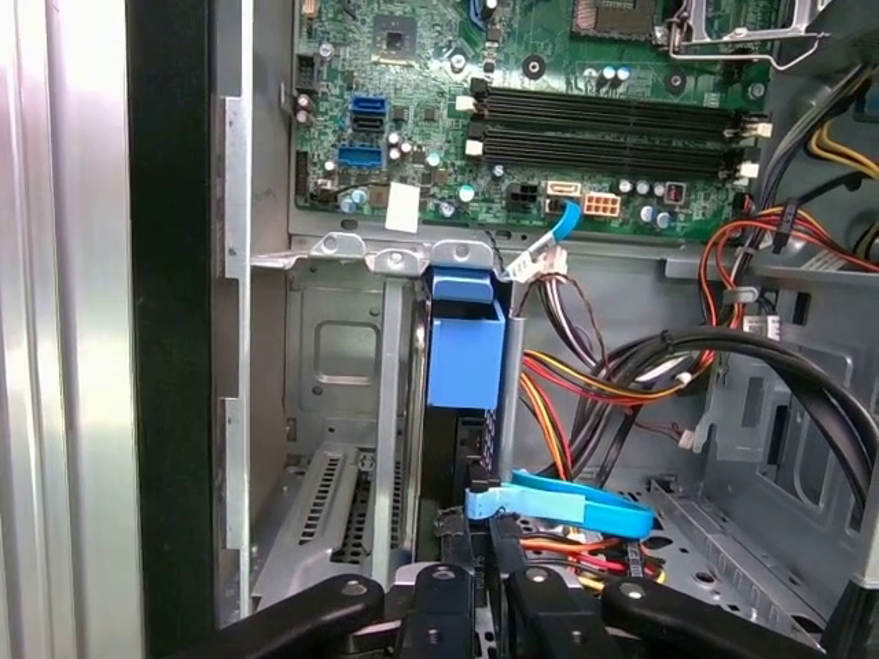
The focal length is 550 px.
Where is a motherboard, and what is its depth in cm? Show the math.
Location: (501, 110)
Opposite edges: (293, 110), (766, 122)
Span in the image = √((766 − 293)² + (122 − 110)²) = 473 px
True span ≈ 24.1 cm
Distance from the camera = focal length × true span ÷ span in the image = 550 × 24.1 ÷ 473 = 28.0 cm
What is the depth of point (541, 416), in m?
0.260
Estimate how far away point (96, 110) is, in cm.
29.2
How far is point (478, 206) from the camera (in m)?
0.290
